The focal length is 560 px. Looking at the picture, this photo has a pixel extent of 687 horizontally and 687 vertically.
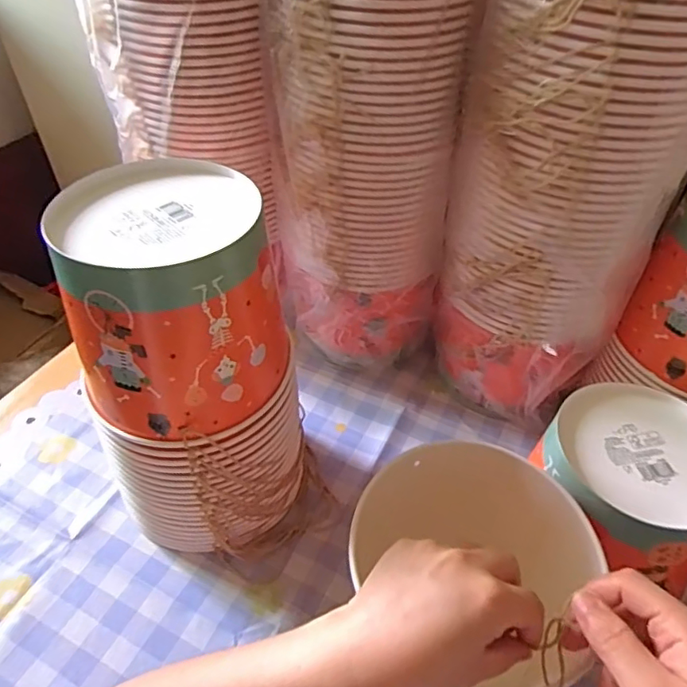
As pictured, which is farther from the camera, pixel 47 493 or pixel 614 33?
pixel 47 493

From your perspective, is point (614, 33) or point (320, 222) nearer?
point (614, 33)

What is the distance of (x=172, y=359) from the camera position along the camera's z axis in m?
0.345

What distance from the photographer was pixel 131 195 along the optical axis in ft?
1.251

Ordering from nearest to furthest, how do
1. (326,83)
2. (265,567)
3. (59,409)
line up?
(326,83)
(265,567)
(59,409)

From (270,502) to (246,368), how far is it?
0.530 ft

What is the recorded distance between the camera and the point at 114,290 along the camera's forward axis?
0.341m

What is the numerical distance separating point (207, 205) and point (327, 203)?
14.4 cm

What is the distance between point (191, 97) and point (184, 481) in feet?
1.046

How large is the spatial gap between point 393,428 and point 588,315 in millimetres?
233

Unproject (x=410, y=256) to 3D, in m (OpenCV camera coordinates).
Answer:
(0.063, -0.082, 0.530)

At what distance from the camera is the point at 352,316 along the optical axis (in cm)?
58.4

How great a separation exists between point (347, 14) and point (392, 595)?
0.373m

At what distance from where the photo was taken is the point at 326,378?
650mm

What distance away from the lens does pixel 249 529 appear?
19.16 inches

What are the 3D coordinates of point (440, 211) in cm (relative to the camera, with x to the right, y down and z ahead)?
(8.7, -11.7, 50.1)

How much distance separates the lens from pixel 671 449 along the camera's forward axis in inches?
16.93

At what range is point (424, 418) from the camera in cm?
60.7

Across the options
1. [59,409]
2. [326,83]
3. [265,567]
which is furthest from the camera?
[59,409]

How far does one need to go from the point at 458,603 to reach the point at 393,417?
0.329m

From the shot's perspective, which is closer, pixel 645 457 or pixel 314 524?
pixel 645 457

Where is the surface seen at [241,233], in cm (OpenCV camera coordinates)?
(-6.1, -6.6, 33.5)

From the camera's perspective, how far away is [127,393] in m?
0.363
